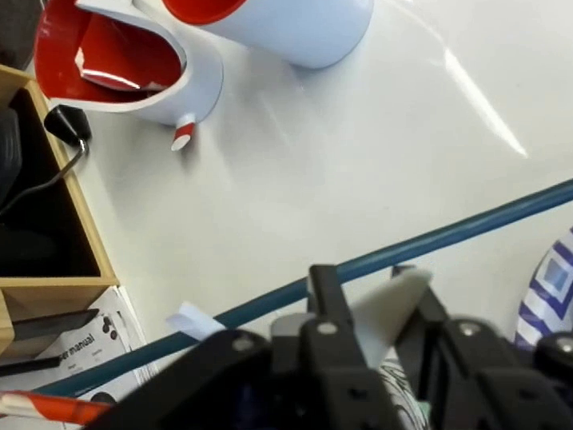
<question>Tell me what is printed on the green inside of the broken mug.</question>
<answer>The inside is red, not green.</answer>
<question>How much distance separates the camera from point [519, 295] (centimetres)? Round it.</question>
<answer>Approximately 31 cm.</answer>
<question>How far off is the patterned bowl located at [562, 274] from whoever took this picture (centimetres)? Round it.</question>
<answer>Approximately 27 cm.</answer>
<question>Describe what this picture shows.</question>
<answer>A black gripper reaches over a white surface with a broken white and red mug, another similar vessel, a long blue-green strip, a wooden organizer, some printed paper and part of a blue and white patterned item.</answer>
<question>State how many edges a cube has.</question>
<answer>Twelve</answer>
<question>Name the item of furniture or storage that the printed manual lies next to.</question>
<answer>A wooden box or organizer</answer>
